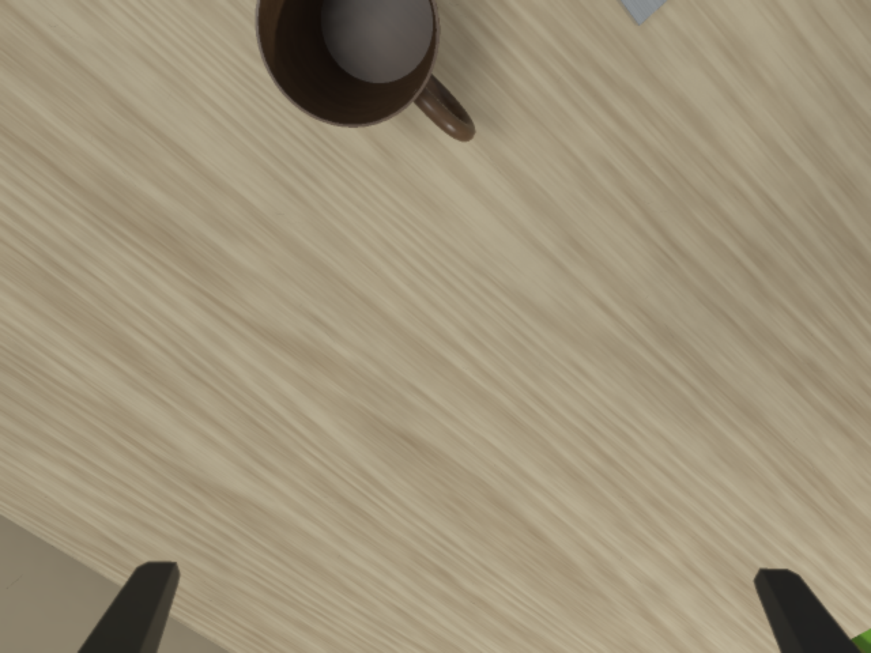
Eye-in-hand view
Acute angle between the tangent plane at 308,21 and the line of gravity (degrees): 5°
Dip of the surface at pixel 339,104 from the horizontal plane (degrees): 86°
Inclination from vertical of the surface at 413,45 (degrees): 90°
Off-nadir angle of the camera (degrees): 27°
